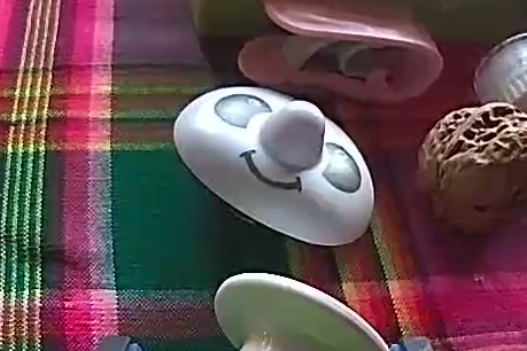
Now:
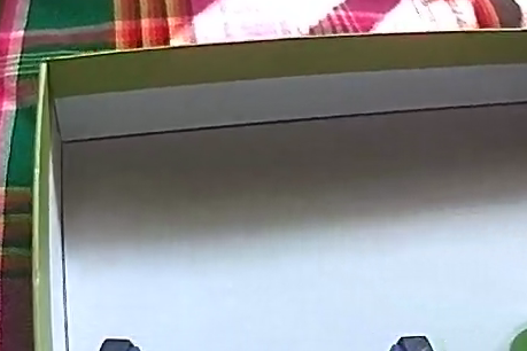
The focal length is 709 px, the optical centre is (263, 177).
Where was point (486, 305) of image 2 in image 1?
out of view
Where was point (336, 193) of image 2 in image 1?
out of view
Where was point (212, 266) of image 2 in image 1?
out of view
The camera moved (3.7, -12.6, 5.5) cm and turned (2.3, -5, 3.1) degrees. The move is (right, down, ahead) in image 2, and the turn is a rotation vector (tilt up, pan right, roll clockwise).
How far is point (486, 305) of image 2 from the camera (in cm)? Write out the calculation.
Match in image 1: out of view, so can't triangulate
Depth ≈ 19.5 cm
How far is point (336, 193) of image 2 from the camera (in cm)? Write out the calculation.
Match in image 1: out of view, so can't triangulate
Depth ≈ 21.7 cm
